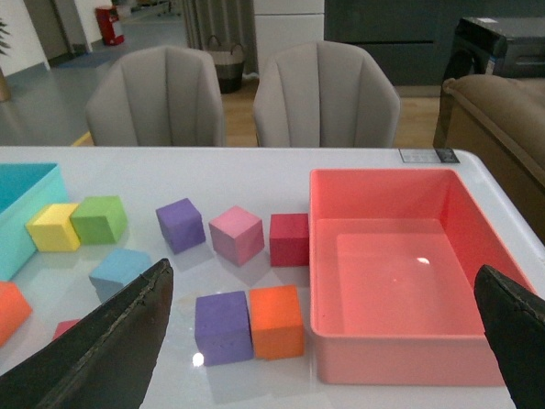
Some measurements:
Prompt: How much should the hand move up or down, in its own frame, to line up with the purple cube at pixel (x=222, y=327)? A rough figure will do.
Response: Move the gripper 27 centimeters down.

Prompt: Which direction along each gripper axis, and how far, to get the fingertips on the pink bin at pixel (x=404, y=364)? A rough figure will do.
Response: Move the gripper 11 centimeters right, 28 centimeters down and 17 centimeters forward.

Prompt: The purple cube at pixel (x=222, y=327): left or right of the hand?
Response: The answer is left.

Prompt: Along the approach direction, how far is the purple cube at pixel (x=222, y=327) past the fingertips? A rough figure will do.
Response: 21 centimeters forward.

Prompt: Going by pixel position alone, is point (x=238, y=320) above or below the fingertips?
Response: Point (x=238, y=320) appears below the fingertips in the picture.

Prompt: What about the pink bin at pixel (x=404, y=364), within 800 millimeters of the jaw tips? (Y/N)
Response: Y

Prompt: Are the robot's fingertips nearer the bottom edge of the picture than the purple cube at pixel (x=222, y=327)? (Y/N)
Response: N.

